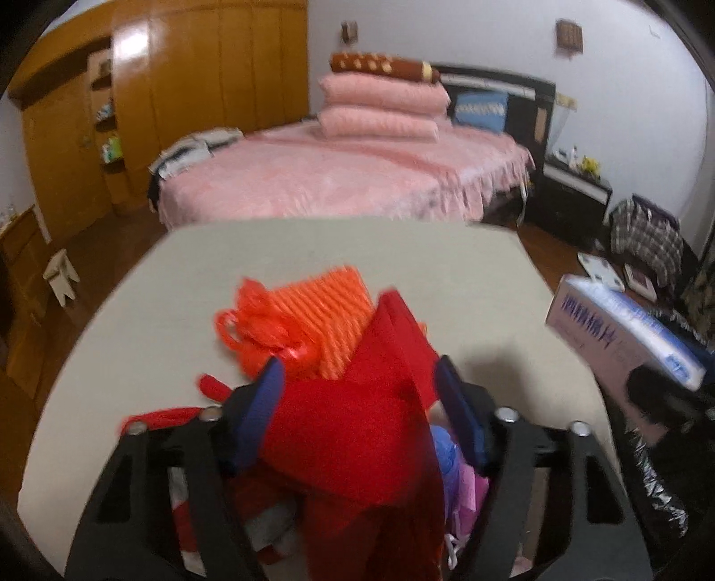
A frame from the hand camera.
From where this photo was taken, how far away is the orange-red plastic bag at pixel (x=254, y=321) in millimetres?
The z-distance from the camera to the orange-red plastic bag at pixel (x=254, y=321) is 169 millimeters.
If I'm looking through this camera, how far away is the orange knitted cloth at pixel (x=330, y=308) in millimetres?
From the viewpoint of this photo, the orange knitted cloth at pixel (x=330, y=308) is 213 millimeters away.
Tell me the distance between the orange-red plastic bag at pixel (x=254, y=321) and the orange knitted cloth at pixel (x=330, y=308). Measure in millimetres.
distance from the orange-red plastic bag at pixel (x=254, y=321) to the orange knitted cloth at pixel (x=330, y=308) is roughly 64 millimeters
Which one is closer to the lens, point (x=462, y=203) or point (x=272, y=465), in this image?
Out of point (x=462, y=203) and point (x=272, y=465), closest to the camera is point (x=272, y=465).
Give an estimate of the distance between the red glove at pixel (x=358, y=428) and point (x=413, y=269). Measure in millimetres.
Measured in 3D, the distance from the red glove at pixel (x=358, y=428) to point (x=413, y=269) is 222 millimeters.
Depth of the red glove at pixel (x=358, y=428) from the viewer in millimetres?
The distance between the lens and the red glove at pixel (x=358, y=428) is 105 millimeters.
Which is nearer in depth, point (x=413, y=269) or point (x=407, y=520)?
Weighing point (x=413, y=269) against point (x=407, y=520) for camera distance, the nearer is point (x=407, y=520).
